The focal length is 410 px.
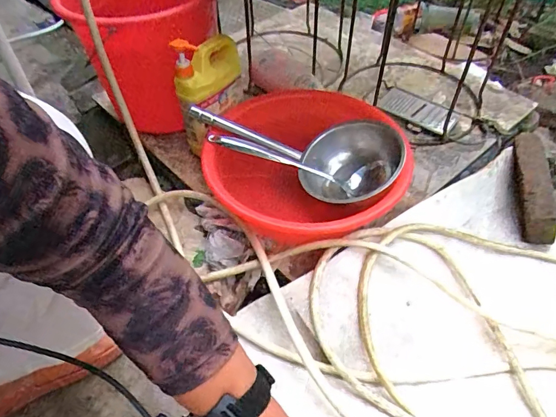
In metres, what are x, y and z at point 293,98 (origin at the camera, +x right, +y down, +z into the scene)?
(0.031, -0.228, 0.857)

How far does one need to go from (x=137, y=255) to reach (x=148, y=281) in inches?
0.82

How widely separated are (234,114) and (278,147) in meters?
0.154

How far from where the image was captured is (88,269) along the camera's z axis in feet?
0.965

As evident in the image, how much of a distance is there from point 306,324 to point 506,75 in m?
1.126

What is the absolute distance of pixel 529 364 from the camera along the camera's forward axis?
2.358ft

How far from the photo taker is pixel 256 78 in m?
1.030

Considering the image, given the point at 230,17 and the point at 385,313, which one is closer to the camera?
the point at 385,313

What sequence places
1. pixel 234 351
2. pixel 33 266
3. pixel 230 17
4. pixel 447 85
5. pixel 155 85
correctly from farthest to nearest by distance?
pixel 230 17 > pixel 447 85 > pixel 155 85 > pixel 234 351 > pixel 33 266

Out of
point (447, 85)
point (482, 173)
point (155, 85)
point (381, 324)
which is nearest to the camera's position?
point (381, 324)

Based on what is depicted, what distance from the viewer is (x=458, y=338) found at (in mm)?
720

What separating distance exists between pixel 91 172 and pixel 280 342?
1.493 ft

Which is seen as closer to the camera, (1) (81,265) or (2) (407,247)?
(1) (81,265)

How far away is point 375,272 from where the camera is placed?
2.247 feet

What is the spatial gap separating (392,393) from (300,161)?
41.0cm

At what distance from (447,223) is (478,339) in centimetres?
21.2

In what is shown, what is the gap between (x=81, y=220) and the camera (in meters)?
0.274

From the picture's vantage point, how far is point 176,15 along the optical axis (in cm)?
69.5

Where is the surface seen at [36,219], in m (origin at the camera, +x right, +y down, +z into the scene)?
(-0.145, 0.007, 0.249)

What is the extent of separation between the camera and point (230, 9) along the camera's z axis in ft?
4.846

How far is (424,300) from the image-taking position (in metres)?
0.715

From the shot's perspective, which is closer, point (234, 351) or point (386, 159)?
point (234, 351)

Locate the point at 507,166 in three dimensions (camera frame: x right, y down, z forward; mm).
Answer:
(517, -94, 933)
